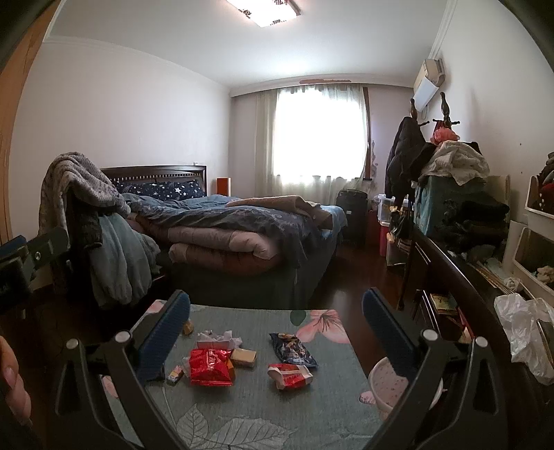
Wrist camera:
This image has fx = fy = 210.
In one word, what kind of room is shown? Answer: Bedroom
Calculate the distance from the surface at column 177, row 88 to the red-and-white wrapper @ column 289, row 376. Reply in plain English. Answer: 3.37 m
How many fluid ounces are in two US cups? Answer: 16 fluid ounces
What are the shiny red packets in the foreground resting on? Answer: A grey surface with a floral pattern
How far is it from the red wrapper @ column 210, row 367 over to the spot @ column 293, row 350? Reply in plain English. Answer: ~0.20 m
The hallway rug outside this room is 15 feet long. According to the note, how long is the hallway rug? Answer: 15 feet
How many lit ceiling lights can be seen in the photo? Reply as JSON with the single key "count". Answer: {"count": 1}
